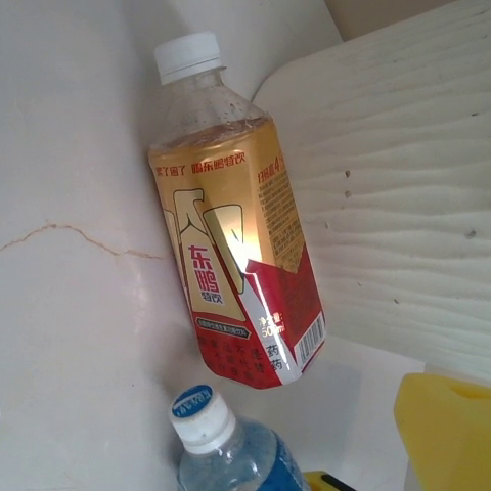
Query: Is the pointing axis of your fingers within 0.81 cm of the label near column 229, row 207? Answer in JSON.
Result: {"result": false}
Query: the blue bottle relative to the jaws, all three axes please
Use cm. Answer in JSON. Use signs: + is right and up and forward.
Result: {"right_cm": 2.2, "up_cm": -11.7, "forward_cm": 7.2}
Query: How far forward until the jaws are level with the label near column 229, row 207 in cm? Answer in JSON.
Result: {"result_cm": 10.2}
